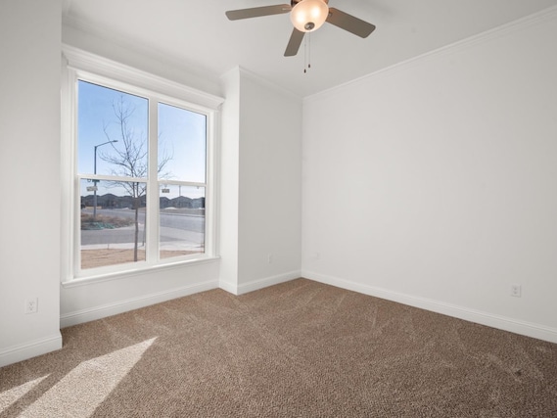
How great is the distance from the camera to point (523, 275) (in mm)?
2668

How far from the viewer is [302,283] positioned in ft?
13.6

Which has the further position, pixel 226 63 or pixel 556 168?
pixel 226 63

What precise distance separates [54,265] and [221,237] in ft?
6.35

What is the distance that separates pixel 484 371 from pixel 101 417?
247 cm

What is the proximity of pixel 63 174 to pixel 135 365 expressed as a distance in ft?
5.97

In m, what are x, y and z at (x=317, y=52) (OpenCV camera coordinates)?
(0.42, -1.71, 3.14)

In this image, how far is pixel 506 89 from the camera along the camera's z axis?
274cm

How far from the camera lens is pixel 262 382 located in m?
1.88

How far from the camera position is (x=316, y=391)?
5.93 ft

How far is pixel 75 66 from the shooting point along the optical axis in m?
2.60

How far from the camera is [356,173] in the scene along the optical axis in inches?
152

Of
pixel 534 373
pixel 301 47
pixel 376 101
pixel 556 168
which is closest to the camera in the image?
pixel 534 373

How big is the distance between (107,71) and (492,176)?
3.91 m

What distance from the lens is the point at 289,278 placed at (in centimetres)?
428

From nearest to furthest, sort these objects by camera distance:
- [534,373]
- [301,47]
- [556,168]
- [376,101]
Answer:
1. [534,373]
2. [556,168]
3. [301,47]
4. [376,101]

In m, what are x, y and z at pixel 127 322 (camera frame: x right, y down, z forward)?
(-1.46, 1.10, 2.72)

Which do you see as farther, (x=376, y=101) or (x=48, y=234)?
(x=376, y=101)

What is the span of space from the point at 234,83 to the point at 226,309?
2739 mm

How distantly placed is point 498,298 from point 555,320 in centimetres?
40

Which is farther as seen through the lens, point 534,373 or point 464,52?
point 464,52

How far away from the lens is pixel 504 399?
177 centimetres

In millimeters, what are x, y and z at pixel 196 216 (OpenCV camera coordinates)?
(-1079, 102, 3711)
